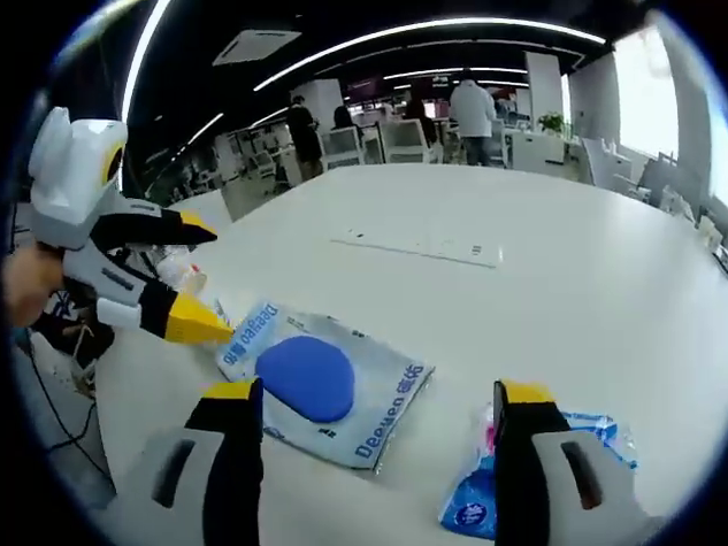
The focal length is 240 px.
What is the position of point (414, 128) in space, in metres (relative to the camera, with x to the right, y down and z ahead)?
(0.464, -1.382, 1.984)

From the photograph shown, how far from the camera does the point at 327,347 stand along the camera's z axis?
22.4cm

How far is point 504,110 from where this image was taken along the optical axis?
3.576 meters

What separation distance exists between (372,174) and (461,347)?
0.741 metres

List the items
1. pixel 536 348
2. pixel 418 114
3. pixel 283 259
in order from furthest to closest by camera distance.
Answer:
pixel 418 114
pixel 283 259
pixel 536 348

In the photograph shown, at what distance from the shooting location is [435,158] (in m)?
2.294

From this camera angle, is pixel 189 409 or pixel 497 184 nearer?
pixel 189 409

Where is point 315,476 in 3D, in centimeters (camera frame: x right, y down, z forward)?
(-3.9, 15.4, 13.4)

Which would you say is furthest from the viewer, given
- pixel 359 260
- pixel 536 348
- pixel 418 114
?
pixel 418 114

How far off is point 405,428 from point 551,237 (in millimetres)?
373

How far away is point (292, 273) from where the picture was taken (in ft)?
1.217

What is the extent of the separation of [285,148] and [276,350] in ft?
14.194

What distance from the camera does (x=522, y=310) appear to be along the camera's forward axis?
0.726 ft

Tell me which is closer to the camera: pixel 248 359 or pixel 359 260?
pixel 248 359

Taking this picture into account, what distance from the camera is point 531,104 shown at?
2.993 m

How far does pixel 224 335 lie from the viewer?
0.136 meters

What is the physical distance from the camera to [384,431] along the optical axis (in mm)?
145

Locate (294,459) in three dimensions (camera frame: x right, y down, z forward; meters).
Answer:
(-0.058, 0.148, 0.147)

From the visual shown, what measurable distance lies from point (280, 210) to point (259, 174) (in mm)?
4534

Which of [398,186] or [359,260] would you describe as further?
[398,186]

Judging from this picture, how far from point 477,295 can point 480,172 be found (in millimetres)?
575

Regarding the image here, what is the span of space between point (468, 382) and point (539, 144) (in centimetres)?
286.2

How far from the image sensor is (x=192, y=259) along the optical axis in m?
0.544
